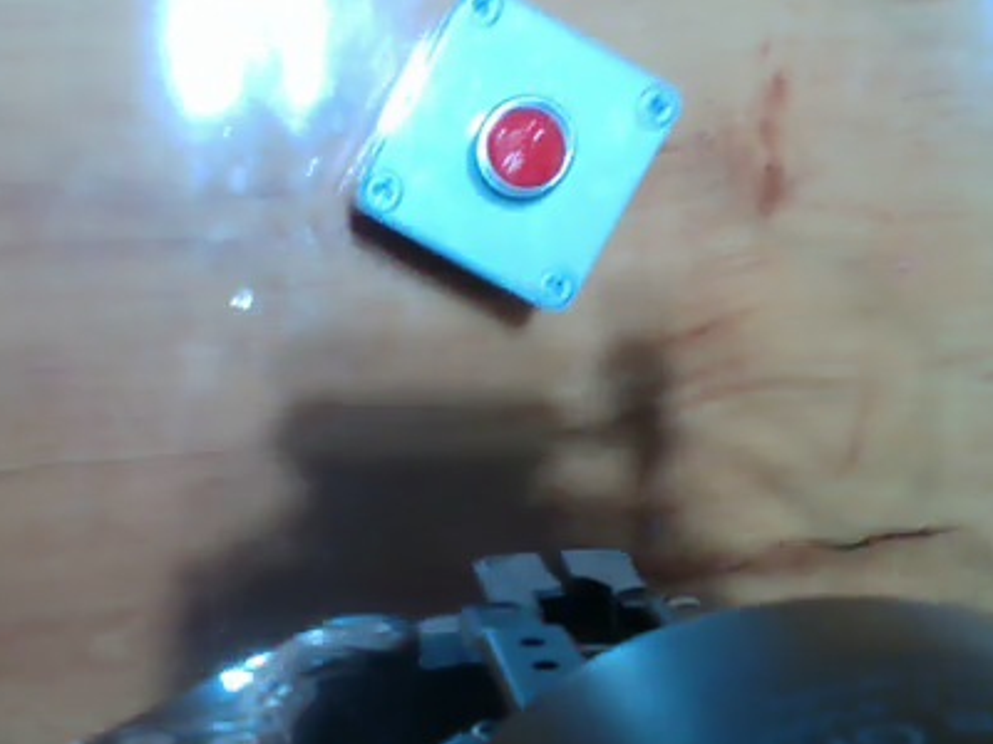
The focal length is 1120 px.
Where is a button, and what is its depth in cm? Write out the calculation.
Location: (522, 142)
Edge pixels: (523, 100), (523, 197)
Apparent span = 197 - 100 = 97 px
True span ~ 2.8 cm
Depth = focal length * true span / apparent span = 1120 * 2.8 / 97 = 32.3 cm
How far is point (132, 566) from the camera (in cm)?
42.7
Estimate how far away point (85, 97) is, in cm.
40.7
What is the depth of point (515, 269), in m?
0.338
